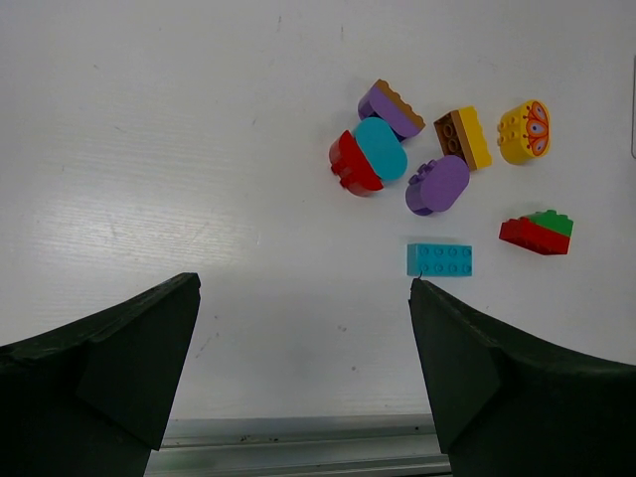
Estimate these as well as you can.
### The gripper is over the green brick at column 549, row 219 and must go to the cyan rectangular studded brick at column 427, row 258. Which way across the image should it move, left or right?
left

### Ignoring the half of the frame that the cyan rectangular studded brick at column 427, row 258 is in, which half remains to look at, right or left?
left

